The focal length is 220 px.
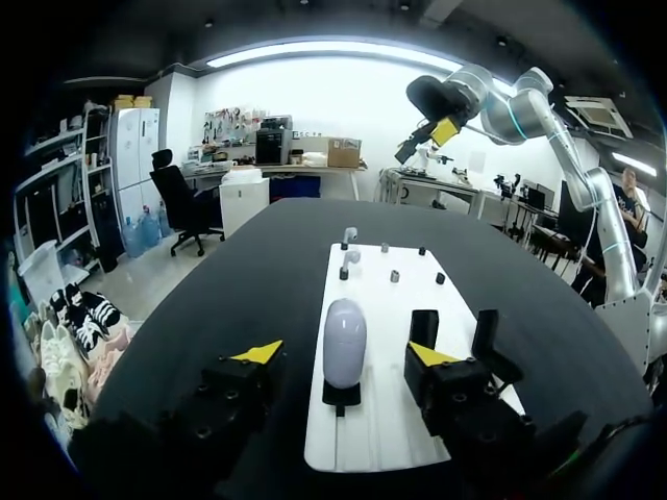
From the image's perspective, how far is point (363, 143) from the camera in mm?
2654

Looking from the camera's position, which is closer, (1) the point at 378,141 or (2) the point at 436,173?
(2) the point at 436,173

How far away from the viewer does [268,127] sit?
220.8 centimetres

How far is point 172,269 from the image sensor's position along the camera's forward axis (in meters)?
1.567

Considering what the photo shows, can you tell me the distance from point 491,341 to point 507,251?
38.6 centimetres

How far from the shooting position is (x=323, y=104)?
240.9 cm

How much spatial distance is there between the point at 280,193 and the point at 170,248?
61.14 inches

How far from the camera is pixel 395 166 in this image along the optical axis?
2784mm

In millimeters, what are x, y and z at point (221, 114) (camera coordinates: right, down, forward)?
(-1943, -2267, 2366)

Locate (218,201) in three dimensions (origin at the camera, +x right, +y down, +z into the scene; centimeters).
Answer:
(-140.6, -65.7, 201.0)

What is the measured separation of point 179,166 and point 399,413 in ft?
12.587

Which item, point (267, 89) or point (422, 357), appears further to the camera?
point (267, 89)

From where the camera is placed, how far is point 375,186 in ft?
9.615

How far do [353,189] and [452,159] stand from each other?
4.351ft

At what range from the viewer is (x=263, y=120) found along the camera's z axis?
85.95 inches

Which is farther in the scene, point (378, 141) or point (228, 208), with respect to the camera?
point (378, 141)

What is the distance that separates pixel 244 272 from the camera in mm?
266

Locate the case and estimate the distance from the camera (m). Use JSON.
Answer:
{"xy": [344, 342], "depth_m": 0.106}
